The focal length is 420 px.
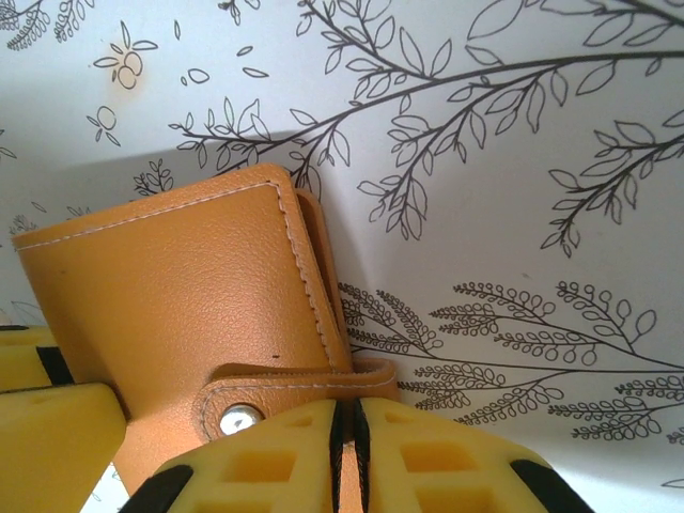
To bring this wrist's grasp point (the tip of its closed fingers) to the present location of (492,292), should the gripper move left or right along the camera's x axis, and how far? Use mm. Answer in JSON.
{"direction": "right", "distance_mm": 27}

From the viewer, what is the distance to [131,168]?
0.341 feet

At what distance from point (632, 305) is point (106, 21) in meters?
0.121

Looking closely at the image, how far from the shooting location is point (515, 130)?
6.9 centimetres

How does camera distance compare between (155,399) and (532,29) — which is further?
(155,399)

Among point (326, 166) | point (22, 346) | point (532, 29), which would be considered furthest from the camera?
point (22, 346)

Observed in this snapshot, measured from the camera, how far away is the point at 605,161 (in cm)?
6.6

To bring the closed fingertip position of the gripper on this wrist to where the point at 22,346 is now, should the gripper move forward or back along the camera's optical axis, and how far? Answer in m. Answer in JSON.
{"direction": "forward", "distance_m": 0.021}

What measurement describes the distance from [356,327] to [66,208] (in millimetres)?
91

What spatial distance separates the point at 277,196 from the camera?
8.0 centimetres

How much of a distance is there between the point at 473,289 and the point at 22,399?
0.311ft

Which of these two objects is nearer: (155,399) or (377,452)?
(377,452)

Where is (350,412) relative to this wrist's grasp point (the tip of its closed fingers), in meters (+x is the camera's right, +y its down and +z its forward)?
(0.000, -0.002, -0.004)

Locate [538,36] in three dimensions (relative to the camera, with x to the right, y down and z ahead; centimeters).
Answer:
(3.0, -3.4, 6.3)

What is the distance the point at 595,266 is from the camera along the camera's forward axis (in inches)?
2.81

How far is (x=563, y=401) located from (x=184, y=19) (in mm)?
108

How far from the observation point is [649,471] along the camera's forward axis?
81mm

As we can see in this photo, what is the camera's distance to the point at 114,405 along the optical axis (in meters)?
0.100

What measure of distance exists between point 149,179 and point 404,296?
2.70 inches

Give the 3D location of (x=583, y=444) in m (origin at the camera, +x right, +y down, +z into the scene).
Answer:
(0.048, 0.038, 0.084)

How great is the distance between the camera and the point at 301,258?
0.082 metres

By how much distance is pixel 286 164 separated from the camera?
0.087 m

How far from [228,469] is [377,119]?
6.4 cm

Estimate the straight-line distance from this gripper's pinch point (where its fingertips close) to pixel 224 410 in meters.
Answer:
0.028

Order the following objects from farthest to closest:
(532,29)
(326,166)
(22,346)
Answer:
(22,346)
(326,166)
(532,29)

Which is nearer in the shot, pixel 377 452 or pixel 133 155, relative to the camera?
pixel 377 452

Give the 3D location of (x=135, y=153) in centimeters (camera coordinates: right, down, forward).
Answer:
(-5.1, -2.5, 10.2)
